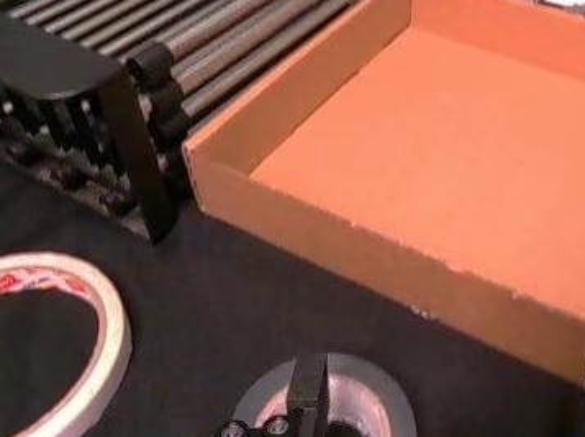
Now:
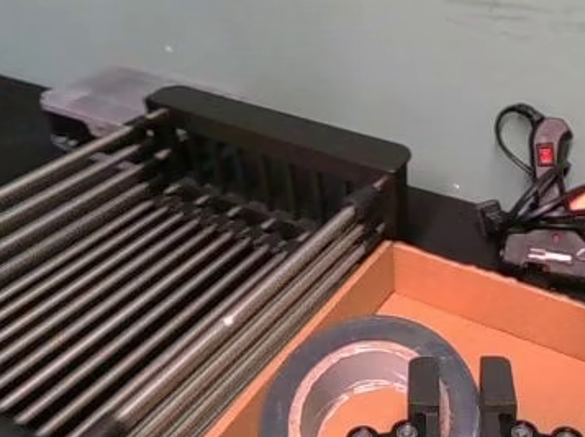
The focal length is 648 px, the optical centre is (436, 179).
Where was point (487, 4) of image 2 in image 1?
out of view
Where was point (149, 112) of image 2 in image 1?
out of view
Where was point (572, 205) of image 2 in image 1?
out of view
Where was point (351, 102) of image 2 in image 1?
out of view
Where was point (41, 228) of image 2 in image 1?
out of view
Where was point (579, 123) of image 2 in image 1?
out of view
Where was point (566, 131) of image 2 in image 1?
out of view
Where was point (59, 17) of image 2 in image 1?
out of view
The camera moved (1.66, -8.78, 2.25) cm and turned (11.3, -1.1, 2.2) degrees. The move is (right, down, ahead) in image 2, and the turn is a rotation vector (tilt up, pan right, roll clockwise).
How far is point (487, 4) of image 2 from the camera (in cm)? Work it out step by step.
In image 1: out of view, so can't triangulate
Depth by eye ≈ 41.9 cm
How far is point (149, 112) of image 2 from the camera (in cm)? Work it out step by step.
In image 1: out of view, so can't triangulate
Depth by eye ≈ 46.6 cm
